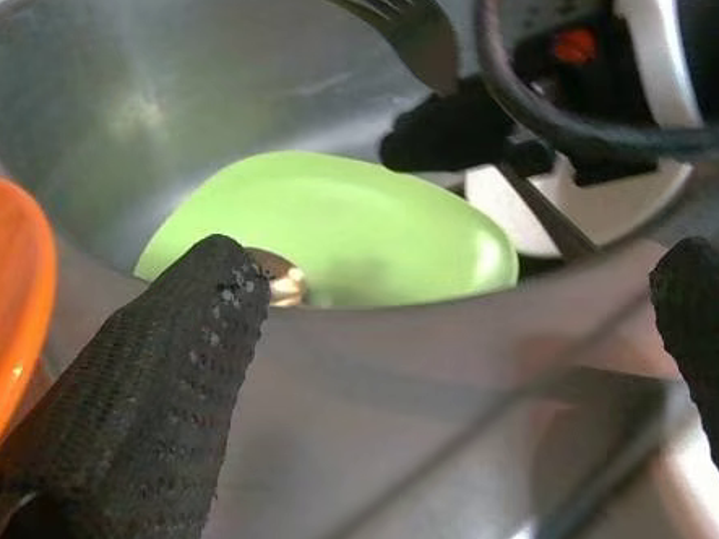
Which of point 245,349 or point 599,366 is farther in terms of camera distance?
point 599,366

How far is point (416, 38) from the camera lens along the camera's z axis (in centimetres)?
21.3

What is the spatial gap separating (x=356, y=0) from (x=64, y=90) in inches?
8.53

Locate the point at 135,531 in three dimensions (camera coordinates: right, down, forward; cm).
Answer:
(-2.1, 2.5, 6.7)

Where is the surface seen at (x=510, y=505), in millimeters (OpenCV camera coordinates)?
(23, 36, 102)

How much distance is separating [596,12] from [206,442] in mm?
146

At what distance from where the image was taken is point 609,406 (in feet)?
0.373

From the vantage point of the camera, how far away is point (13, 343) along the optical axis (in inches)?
4.28

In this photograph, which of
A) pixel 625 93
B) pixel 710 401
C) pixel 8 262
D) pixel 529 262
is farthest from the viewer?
pixel 529 262

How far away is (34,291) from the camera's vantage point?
0.386 feet

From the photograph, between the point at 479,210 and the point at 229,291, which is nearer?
the point at 229,291

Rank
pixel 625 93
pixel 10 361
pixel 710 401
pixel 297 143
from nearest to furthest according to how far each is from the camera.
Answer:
pixel 710 401
pixel 10 361
pixel 625 93
pixel 297 143

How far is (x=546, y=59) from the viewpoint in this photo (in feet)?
0.584

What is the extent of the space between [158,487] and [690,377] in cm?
7.0

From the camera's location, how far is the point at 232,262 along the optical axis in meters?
0.093

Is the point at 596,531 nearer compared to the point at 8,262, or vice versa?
the point at 596,531

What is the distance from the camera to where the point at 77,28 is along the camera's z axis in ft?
1.204

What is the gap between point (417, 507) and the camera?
102 millimetres

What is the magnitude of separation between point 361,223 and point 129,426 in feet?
1.190

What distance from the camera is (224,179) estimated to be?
17.87 inches

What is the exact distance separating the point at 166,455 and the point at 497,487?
5.5 cm

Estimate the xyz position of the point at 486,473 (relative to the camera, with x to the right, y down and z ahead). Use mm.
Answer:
(20, 32, 106)

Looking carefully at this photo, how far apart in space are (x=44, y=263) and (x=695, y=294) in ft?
0.360
